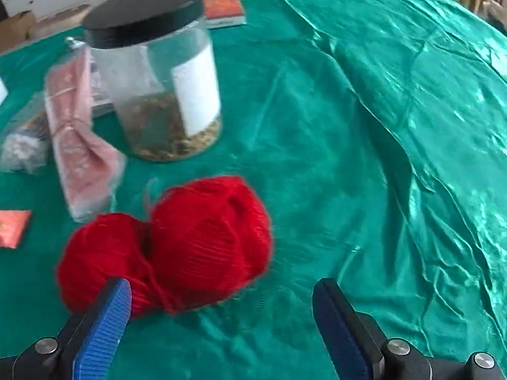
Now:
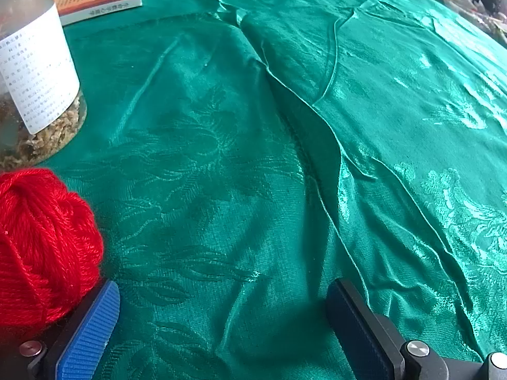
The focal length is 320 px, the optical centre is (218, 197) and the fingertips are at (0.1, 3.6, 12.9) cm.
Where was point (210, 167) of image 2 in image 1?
[324, 173]
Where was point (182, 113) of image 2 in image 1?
[300, 131]
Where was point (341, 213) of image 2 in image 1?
[410, 213]
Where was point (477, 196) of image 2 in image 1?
[506, 211]
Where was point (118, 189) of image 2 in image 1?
[262, 184]
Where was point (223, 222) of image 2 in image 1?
[336, 212]
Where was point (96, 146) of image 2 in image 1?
[237, 150]
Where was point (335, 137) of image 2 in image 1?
[408, 159]
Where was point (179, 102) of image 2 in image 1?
[298, 121]
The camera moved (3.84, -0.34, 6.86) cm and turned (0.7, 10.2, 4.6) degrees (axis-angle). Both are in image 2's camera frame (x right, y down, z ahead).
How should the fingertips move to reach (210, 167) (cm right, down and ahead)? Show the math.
In image 1: (324, 173)
Lens distortion: too large to triangulate
Estimated depth: about 15.9 cm
Right of the camera = (x - centre x) * depth / focal length = (210 - 218) * 15.9 / 320 = -0.4 cm
Down from the camera = (y - centre y) * depth / focal length = (167 - 197) * 15.9 / 320 = -1.5 cm
Offset = (right, down, depth) - fingertips = (-0.4, -1.5, 15.9) - (0.1, 3.6, 12.9) = (-0.5, -5.1, 3.0) cm
Between the fingers? no
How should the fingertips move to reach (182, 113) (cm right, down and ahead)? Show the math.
In image 1: (300, 131)
Lens distortion: too large to triangulate
Estimated depth: about 18.7 cm
Right of the camera: about -2.2 cm
Down from the camera: about -5.1 cm
Offset = (right, down, depth) - fingertips = (-2.2, -5.1, 18.7) - (0.1, 3.6, 12.9) = (-2.3, -8.7, 5.8) cm
Between the fingers? no
